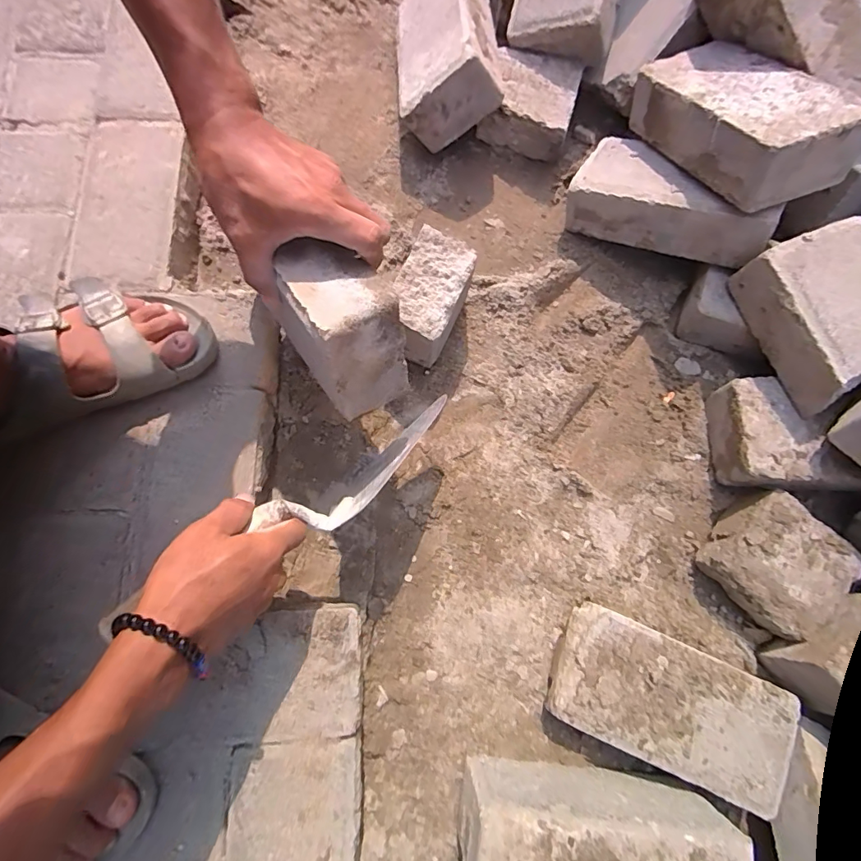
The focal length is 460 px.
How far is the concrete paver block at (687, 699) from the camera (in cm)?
43.3
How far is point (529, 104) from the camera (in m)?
0.534
